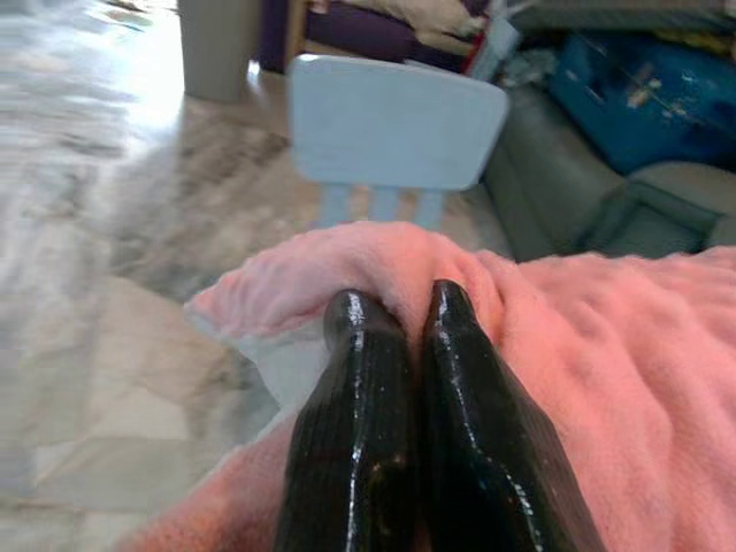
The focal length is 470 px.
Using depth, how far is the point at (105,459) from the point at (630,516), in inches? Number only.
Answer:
37.2
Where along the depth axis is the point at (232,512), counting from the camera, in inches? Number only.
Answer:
2.9
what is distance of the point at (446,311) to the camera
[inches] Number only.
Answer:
3.4
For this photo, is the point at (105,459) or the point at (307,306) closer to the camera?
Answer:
point at (307,306)
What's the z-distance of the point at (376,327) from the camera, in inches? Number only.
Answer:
3.1
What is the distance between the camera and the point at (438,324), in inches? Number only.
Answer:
3.2
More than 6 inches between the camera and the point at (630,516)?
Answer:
nope
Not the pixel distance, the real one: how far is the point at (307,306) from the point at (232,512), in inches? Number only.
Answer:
2.1
